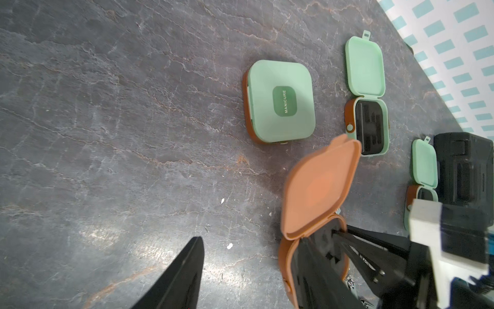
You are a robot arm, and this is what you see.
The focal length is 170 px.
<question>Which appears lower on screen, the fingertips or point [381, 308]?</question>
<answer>point [381, 308]</answer>
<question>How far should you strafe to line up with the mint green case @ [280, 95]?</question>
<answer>4.5 cm right</answer>
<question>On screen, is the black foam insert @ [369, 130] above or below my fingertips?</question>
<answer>above</answer>
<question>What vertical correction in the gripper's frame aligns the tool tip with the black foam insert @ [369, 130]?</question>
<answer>3.6 cm down</answer>
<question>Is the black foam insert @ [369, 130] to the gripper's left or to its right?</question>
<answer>right</answer>
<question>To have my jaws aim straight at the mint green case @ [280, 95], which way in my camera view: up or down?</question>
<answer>up</answer>
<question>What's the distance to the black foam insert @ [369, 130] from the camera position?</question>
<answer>34.8 cm</answer>
